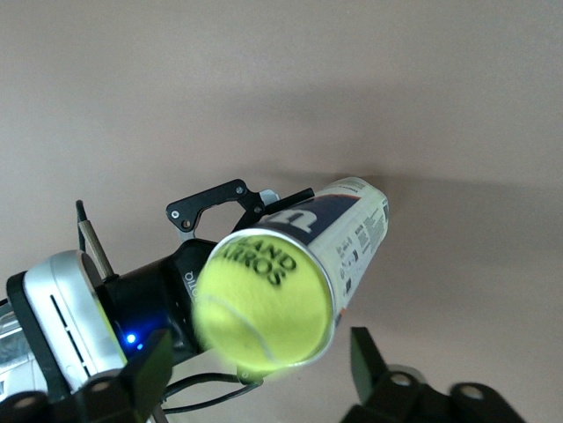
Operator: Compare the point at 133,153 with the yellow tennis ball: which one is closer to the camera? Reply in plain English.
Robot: Going with the yellow tennis ball.
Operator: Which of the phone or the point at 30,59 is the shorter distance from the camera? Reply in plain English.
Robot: I don't see the phone anywhere in the frame.
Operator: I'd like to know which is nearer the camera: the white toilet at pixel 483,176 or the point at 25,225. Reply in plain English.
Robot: I don't see a white toilet.
